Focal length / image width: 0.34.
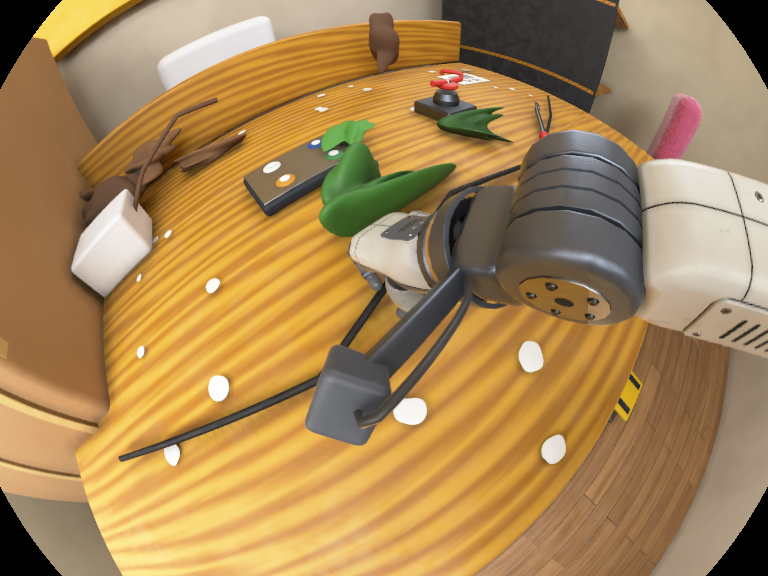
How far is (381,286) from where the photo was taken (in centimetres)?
28.2

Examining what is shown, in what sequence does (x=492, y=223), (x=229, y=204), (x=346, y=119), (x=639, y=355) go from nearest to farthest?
1. (x=492, y=223)
2. (x=229, y=204)
3. (x=346, y=119)
4. (x=639, y=355)

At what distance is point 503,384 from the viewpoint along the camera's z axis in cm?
24.3

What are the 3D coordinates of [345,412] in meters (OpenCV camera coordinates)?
(-0.012, 0.037, 0.071)

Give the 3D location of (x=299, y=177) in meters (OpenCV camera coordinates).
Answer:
(-0.142, -0.186, 0.395)

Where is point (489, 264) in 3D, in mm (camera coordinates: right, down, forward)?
(43, -10, 101)

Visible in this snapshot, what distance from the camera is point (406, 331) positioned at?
0.306 ft

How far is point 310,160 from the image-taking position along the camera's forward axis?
1.380 ft

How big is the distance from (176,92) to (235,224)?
56.9cm

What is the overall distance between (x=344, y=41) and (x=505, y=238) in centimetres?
104.1

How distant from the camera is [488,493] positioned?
186mm

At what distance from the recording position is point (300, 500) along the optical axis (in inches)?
7.58

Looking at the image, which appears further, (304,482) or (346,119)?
(346,119)

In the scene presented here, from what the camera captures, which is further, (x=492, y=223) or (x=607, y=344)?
(x=607, y=344)

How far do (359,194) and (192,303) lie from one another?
29.3cm

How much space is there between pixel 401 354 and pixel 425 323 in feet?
0.052

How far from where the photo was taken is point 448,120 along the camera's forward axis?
0.469m

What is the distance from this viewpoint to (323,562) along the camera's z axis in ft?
0.504

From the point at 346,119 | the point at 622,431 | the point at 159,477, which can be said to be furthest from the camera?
the point at 622,431

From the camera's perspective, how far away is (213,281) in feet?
1.073

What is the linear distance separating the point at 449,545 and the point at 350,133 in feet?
2.013

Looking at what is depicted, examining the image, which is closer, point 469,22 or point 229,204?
point 229,204

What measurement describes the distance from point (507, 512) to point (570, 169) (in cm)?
29.3
